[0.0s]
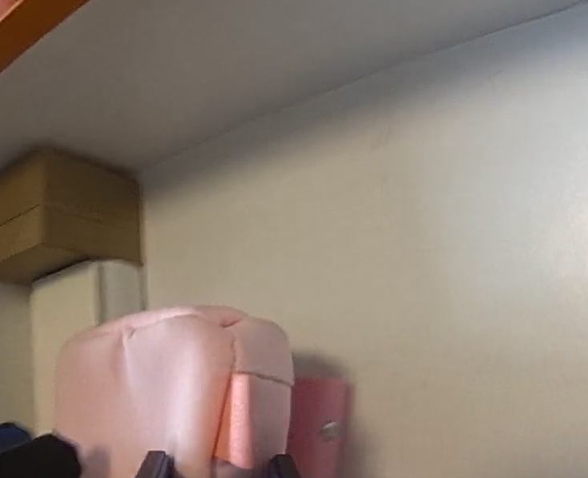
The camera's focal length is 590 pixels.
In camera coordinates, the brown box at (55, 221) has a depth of 226 millimeters.
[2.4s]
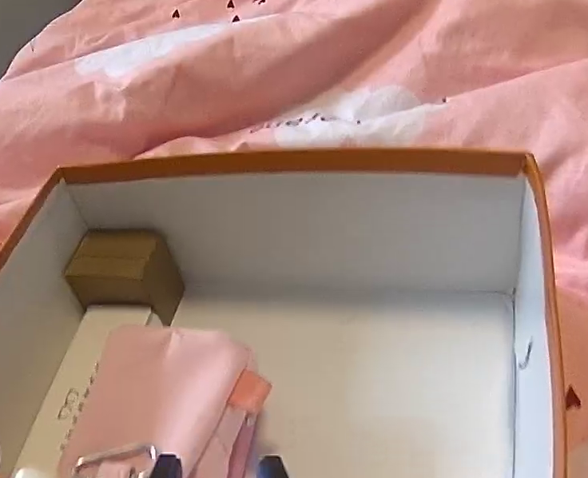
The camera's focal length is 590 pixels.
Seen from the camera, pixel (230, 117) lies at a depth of 526 millimeters.
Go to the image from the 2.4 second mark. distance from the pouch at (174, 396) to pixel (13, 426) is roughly 114 millimeters
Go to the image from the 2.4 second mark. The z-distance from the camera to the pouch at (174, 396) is 295 millimeters.
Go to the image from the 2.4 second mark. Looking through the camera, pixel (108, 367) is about 309 millimeters away.
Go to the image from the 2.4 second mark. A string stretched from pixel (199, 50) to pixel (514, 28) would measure 279 millimeters.
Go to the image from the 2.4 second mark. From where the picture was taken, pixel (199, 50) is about 514 millimeters away.
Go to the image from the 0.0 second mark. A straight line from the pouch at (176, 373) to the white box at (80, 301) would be 113 millimeters long.
